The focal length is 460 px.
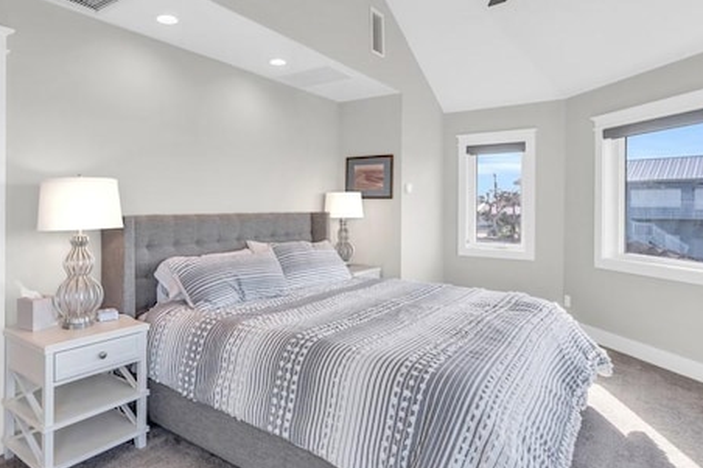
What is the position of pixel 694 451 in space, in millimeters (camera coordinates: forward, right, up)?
(2891, 1864, -1190)

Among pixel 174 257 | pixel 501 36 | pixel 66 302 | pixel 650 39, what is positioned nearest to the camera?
pixel 66 302

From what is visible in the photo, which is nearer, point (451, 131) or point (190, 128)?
point (190, 128)

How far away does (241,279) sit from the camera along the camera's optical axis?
2.95 metres

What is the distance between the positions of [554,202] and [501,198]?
0.57 meters

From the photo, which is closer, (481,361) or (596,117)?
(481,361)

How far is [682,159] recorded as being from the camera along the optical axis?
424 centimetres

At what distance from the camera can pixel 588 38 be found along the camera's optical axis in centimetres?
418

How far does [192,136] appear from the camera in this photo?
11.3ft

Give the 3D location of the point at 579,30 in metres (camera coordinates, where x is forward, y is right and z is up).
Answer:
(4.14, 1.93, 1.76)

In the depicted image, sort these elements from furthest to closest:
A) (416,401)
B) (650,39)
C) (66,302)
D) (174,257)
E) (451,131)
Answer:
(451,131) → (650,39) → (174,257) → (66,302) → (416,401)

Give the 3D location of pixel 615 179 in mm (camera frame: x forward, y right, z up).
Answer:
(4761, 2490, 540)

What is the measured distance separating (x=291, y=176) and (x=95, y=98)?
6.82 ft

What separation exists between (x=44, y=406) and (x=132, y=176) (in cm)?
155

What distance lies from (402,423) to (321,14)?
3106mm

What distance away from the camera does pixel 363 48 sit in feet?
13.6

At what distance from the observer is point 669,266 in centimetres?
426

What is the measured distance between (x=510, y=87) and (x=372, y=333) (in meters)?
3.88

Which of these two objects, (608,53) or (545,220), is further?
(545,220)

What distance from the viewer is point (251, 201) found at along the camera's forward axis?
405 centimetres

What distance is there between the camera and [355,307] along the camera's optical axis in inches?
112

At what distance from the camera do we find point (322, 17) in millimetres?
3642

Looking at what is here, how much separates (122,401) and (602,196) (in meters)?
4.50
